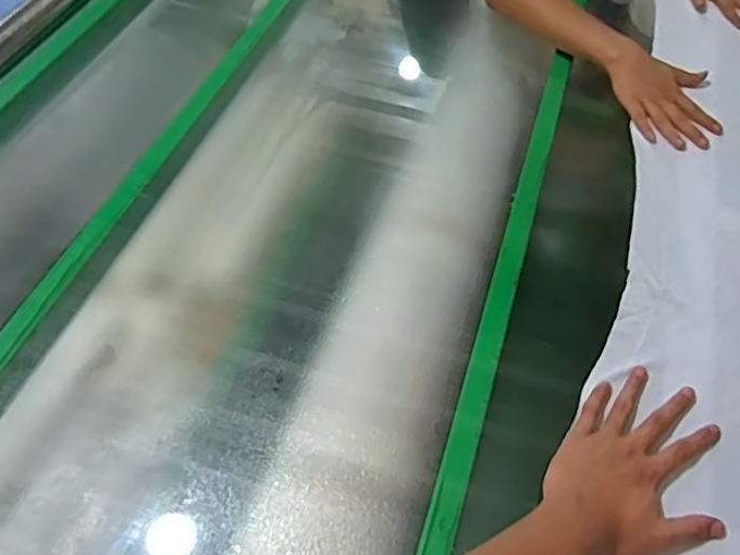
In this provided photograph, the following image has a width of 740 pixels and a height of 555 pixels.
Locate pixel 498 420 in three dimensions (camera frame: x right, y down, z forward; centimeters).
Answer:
(19.2, 20.8, 96.6)

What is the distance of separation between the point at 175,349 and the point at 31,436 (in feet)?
0.687

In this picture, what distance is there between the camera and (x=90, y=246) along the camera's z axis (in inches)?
31.26

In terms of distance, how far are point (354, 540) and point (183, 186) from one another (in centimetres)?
82.0

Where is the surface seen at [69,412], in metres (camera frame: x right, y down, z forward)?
(-0.394, 0.178, 0.945)

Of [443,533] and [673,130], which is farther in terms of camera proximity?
[673,130]

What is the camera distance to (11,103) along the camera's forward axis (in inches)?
36.90

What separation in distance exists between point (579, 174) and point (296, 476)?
0.992 meters

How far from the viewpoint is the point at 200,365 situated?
41.65 inches

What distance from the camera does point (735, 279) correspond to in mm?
740

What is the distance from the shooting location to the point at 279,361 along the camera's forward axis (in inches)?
42.03

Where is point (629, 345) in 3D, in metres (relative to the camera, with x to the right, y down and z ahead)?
(0.282, 0.073, 0.695)

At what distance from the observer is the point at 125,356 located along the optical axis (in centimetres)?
99.1

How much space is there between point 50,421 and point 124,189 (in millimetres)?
333

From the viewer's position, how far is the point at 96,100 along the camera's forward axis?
139.4 centimetres

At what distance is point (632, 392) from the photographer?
0.653 m

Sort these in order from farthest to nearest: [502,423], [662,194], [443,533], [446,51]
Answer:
[446,51] > [502,423] > [662,194] > [443,533]

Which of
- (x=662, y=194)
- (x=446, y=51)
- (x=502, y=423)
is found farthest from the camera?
(x=446, y=51)

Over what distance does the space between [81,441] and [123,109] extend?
778mm

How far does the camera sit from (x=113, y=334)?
3.218ft

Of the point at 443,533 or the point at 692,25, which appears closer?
the point at 443,533

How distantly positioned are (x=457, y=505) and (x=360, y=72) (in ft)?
3.477

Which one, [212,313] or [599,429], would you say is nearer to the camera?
[599,429]
